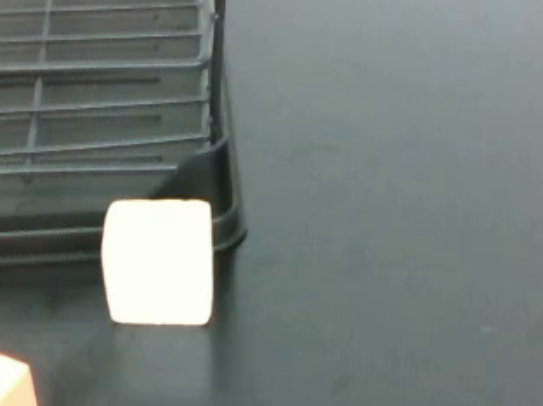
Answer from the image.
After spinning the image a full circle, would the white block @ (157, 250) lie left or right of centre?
left
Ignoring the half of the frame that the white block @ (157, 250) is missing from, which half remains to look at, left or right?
left
